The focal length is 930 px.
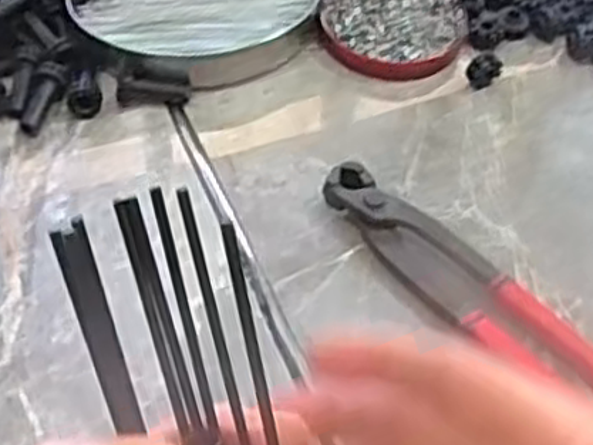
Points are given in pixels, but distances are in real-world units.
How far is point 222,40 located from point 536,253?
19.8cm

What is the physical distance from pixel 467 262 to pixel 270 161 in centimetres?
11.3

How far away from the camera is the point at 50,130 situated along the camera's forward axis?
471 millimetres

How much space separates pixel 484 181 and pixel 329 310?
11.2cm

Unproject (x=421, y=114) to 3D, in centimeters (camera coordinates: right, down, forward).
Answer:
(6.6, -5.7, 49.4)

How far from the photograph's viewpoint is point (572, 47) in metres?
0.522

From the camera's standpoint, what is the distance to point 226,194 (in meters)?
0.452

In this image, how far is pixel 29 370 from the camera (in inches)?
15.24

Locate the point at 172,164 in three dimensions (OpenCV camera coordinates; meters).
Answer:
(-0.062, -0.029, 0.467)

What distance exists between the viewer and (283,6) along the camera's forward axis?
20.14 inches

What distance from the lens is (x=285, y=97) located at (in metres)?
0.497

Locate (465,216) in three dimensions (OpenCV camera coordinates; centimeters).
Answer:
(8.3, -0.3, 45.3)

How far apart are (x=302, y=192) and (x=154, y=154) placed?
78 millimetres

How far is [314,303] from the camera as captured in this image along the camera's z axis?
417mm

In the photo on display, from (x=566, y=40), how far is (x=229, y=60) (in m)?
0.189

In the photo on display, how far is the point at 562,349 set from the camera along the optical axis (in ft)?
1.294

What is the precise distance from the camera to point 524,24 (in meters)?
0.526

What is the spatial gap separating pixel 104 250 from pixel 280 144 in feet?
0.353
